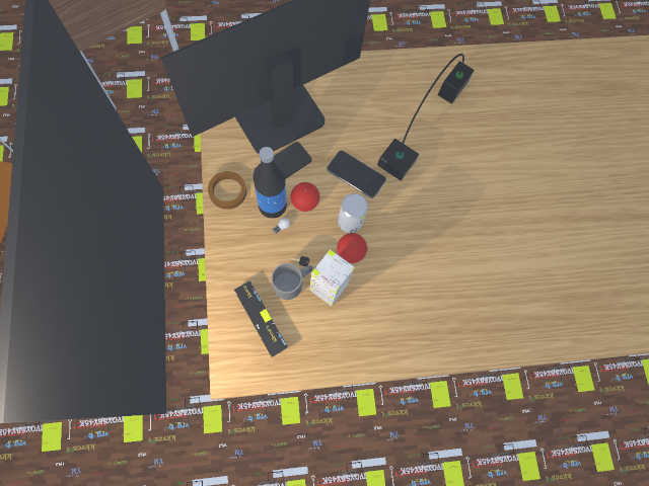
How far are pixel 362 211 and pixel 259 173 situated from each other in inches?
10.65

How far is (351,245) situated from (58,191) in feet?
2.338

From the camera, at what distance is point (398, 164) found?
1399 millimetres

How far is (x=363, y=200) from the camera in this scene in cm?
128.3

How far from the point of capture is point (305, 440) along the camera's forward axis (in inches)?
81.73

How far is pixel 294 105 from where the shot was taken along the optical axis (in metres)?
1.481

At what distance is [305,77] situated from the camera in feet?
4.457

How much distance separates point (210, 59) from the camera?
1099 mm

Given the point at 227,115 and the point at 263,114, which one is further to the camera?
the point at 263,114

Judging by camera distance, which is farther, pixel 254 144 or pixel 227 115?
pixel 254 144

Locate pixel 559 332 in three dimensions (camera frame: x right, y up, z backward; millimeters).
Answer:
(601, -230, -1334)

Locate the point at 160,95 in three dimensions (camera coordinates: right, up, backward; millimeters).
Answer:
(-789, 711, -2509)

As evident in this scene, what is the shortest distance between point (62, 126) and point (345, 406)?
1.466 meters

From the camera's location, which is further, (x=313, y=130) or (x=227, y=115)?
(x=313, y=130)

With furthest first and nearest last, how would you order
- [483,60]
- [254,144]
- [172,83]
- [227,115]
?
[483,60], [254,144], [227,115], [172,83]

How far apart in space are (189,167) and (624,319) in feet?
6.028

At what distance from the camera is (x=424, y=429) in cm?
211.2

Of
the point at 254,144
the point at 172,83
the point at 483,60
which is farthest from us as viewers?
the point at 483,60

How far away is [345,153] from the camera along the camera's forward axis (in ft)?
4.745

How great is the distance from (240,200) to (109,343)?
574 millimetres

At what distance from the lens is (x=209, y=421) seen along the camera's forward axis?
6.822 ft

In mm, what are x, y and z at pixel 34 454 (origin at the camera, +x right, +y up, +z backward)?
(-1119, -817, -2012)

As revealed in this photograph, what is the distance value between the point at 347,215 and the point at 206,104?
0.426m
